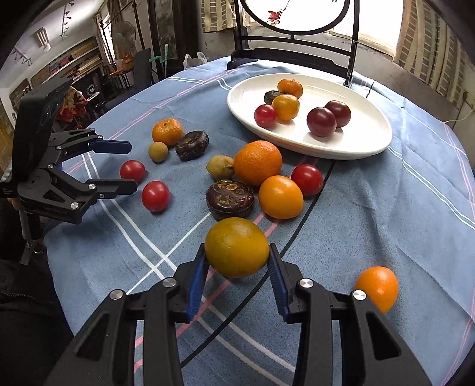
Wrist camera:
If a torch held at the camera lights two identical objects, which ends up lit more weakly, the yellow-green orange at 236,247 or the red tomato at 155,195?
the red tomato
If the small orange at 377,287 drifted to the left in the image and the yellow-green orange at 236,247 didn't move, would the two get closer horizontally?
yes
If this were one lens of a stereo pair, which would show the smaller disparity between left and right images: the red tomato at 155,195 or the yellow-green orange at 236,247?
the red tomato
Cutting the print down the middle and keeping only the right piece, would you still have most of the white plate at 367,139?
yes
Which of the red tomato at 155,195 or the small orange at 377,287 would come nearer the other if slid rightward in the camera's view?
the red tomato
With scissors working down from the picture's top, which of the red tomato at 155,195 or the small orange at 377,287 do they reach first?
the red tomato
